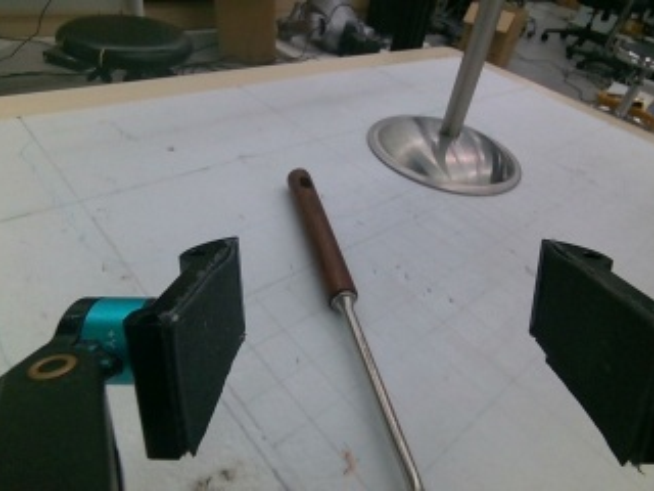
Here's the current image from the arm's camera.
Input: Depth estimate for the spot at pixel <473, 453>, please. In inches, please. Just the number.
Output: 7.6
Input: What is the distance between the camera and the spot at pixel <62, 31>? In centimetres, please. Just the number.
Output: 107.7
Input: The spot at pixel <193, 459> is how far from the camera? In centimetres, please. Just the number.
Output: 17.8
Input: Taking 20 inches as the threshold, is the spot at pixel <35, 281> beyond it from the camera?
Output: No.
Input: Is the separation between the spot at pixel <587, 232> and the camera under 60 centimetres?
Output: Yes.
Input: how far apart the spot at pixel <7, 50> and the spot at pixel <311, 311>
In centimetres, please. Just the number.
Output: 216.7
